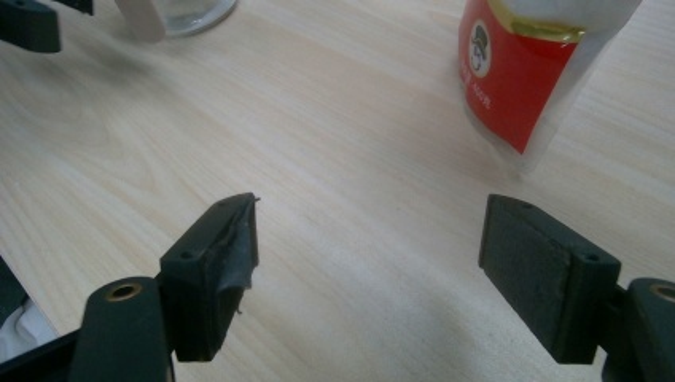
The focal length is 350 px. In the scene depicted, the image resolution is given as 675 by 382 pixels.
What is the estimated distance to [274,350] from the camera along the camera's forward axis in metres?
0.121

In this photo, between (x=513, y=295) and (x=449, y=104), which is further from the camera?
(x=449, y=104)

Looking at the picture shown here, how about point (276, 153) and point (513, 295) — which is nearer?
point (513, 295)

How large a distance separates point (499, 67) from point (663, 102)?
10.7 centimetres

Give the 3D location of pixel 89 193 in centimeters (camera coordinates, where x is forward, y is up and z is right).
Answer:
(16.4, -0.1, -11.8)

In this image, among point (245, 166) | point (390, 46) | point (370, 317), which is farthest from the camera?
point (390, 46)

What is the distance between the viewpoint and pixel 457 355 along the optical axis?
11.8 centimetres

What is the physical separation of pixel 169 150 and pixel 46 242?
6.5 centimetres

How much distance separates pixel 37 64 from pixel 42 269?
0.157 m

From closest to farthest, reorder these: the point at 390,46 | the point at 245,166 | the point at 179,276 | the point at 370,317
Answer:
1. the point at 179,276
2. the point at 370,317
3. the point at 245,166
4. the point at 390,46

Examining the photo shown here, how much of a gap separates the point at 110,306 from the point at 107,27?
0.255m

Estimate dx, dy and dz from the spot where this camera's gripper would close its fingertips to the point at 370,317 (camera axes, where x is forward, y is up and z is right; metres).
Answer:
(0.014, -0.040, 0.003)

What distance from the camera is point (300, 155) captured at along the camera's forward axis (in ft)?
0.553

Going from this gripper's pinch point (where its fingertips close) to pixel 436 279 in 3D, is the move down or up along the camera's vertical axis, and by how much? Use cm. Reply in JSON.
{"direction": "down", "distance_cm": 2.7}

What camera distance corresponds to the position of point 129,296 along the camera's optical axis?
6.3 centimetres

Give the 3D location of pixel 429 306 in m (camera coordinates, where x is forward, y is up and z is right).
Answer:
(0.127, -0.043, 0.034)

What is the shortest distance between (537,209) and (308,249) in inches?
3.41

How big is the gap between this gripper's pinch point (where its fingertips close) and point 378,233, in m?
0.035

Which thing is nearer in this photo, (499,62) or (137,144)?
(499,62)

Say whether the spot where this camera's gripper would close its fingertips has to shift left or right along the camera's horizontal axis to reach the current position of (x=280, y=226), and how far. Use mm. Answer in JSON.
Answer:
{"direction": "left", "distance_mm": 33}

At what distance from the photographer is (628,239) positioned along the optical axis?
0.135 metres

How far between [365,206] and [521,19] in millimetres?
88

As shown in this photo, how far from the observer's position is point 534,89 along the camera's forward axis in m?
0.124

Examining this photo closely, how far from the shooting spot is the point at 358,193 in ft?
0.507

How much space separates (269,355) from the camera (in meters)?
0.121

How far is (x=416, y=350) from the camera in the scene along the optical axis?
0.393 feet

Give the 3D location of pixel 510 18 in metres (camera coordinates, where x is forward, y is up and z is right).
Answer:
(0.116, 0.059, 0.059)
